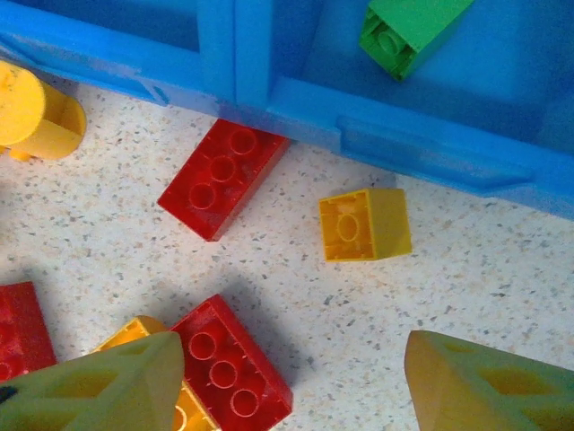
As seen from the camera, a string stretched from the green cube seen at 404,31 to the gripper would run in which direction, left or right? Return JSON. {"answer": "left"}
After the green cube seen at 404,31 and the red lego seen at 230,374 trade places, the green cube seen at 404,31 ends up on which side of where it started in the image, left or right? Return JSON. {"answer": "left"}
